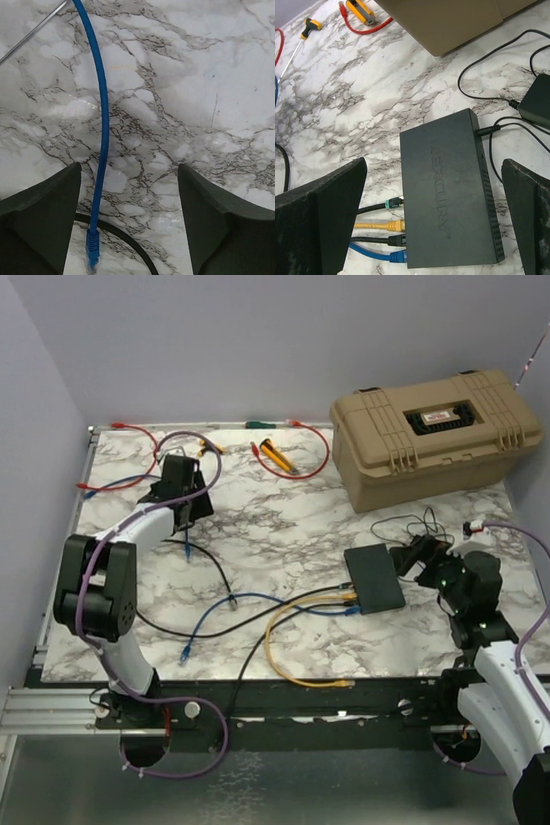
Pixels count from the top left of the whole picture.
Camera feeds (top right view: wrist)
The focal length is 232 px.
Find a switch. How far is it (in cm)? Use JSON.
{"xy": [446, 192], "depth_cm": 24.6}
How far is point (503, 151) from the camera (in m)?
0.255
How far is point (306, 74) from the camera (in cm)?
53.2
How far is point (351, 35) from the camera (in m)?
0.484
